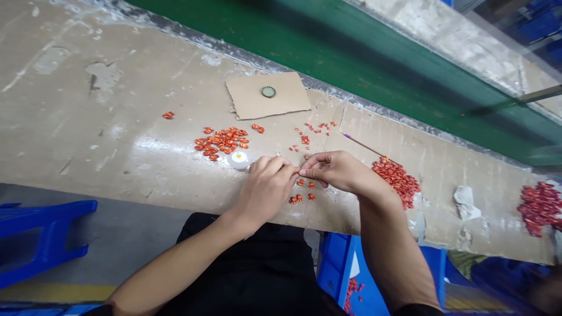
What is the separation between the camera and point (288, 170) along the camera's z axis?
0.23 metres

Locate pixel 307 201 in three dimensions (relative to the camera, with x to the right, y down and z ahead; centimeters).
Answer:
(6.2, 11.1, 28.3)

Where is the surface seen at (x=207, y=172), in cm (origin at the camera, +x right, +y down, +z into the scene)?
(-12.5, 2.6, 24.6)

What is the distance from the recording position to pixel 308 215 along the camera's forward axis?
0.28 m

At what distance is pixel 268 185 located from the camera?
0.20 meters

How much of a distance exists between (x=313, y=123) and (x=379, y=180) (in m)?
0.20

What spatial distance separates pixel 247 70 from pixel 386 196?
15.63 inches

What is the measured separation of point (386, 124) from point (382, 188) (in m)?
0.30

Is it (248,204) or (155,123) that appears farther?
(155,123)

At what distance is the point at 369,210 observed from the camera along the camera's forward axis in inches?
8.13

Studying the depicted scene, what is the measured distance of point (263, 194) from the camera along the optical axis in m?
0.20

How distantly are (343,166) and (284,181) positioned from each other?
0.10 meters

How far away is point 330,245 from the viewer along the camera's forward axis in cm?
49.1

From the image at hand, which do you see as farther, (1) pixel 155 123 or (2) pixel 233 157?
(1) pixel 155 123

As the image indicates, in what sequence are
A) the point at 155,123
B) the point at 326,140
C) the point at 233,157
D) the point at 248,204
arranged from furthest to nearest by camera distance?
1. the point at 326,140
2. the point at 155,123
3. the point at 248,204
4. the point at 233,157

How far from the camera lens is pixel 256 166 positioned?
9.52 inches

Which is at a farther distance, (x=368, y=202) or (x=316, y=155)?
(x=316, y=155)

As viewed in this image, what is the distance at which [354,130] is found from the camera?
0.34m

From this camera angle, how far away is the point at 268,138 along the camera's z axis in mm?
283

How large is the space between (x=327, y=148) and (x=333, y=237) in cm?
44.8

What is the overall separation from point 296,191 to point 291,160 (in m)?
0.08

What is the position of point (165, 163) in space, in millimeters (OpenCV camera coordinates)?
(-191, 4, 235)

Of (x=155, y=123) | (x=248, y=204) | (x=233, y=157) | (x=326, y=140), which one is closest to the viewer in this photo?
(x=233, y=157)
